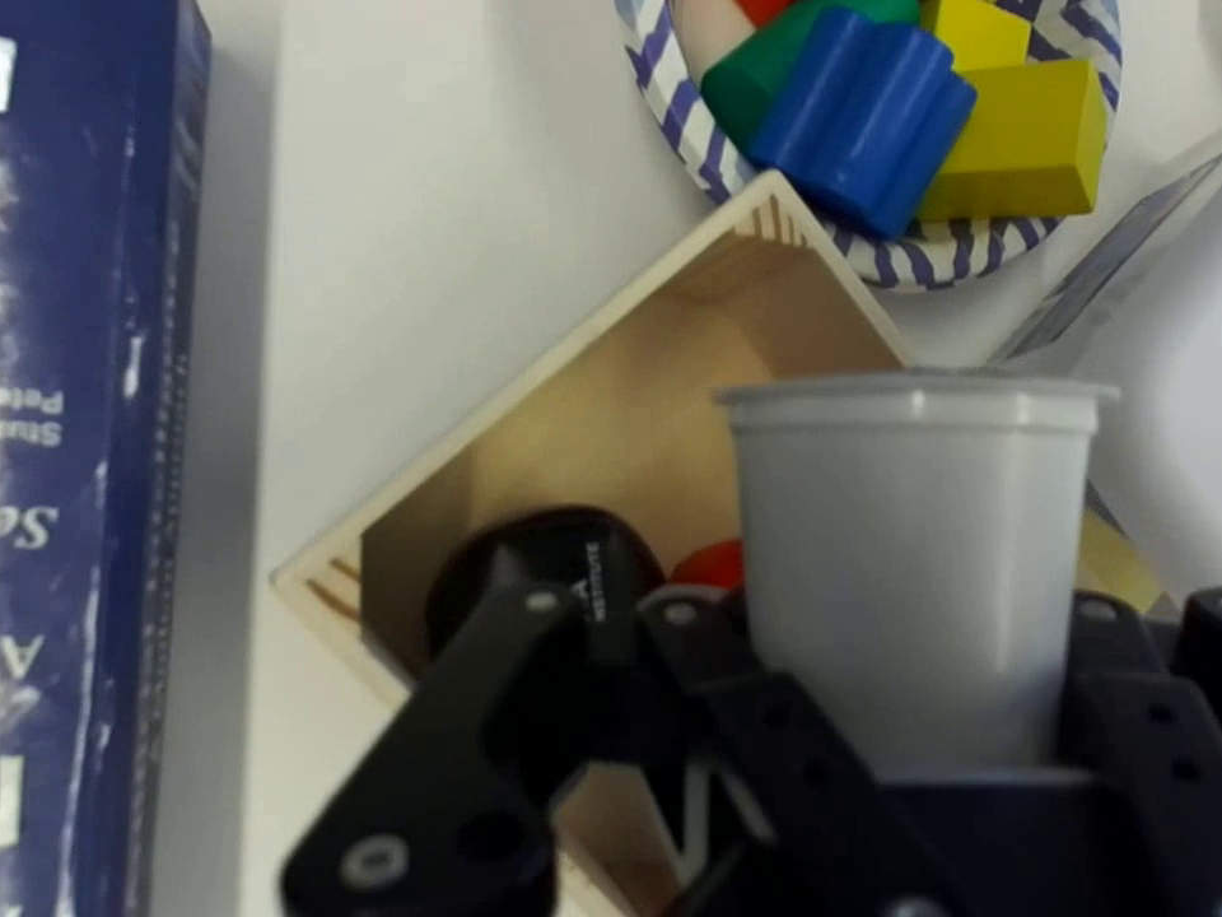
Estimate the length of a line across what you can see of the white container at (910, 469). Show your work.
Physical size ~ 4.2 cm
Opposite edges: (746, 587), (1075, 565)
Apparent size = sqrt((1075 - 746)**2 + (587 - 565)**2) = 330 px
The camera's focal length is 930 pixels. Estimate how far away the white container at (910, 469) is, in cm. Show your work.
Depth = focal length * physical size / apparent size = 930 * 4.2 / 330 = 11.8 cm
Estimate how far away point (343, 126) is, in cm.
23.2
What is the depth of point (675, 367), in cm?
25.4
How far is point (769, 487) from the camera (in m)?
0.120
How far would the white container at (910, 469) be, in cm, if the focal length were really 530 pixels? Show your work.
Depth = focal length * physical size / apparent size = 530 * 4.2 / 330 = 6.7 cm
